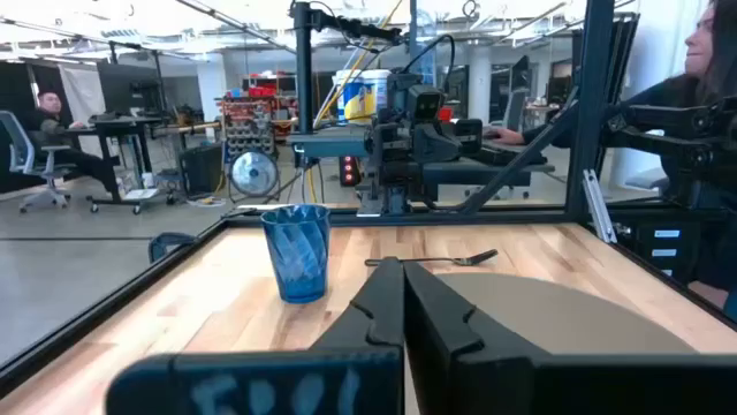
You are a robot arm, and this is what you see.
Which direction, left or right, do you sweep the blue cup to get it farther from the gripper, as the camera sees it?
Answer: left
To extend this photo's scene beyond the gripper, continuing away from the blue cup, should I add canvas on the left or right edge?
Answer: right
